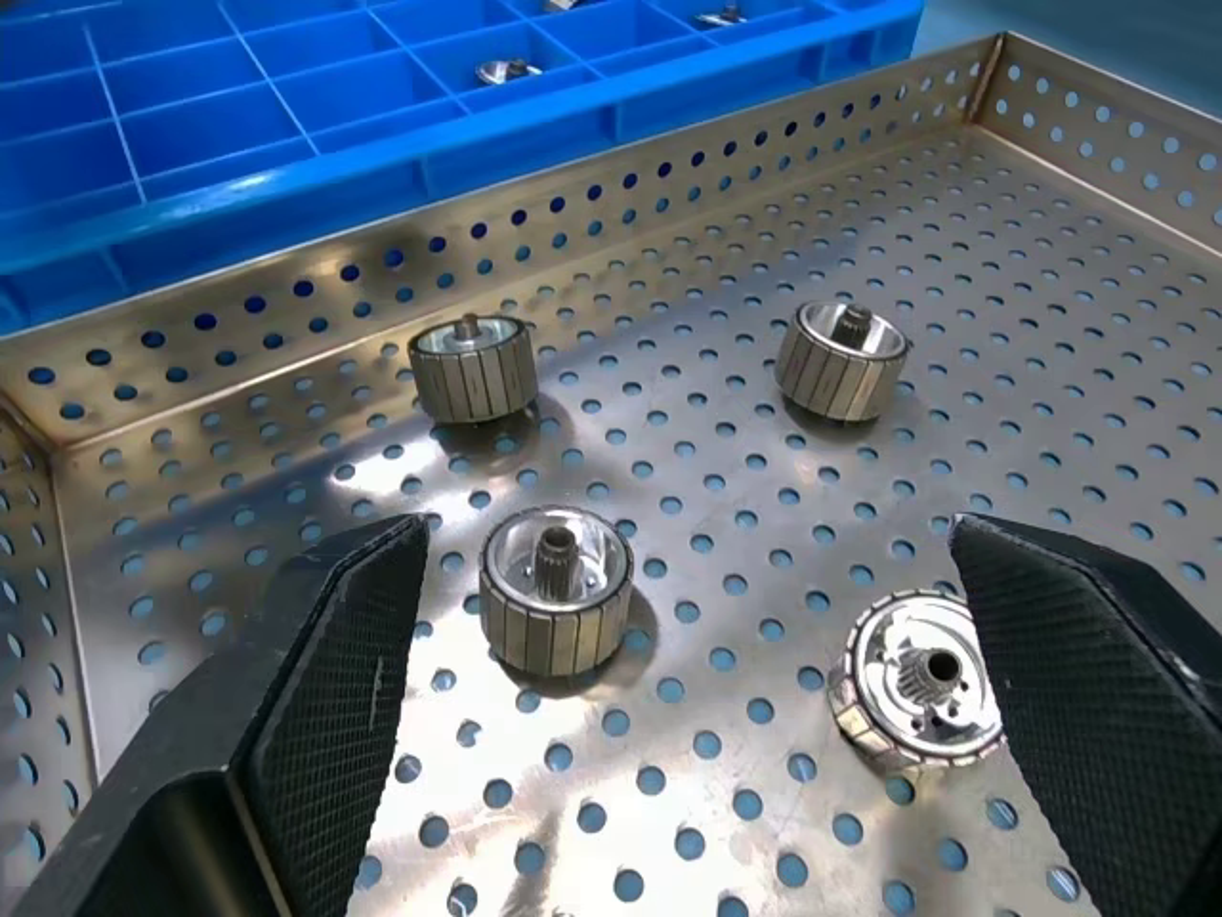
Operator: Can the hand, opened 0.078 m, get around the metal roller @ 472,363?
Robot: Yes
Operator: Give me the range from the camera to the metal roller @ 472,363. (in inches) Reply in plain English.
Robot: Measured from the camera, the metal roller @ 472,363 is 8.3 in away.
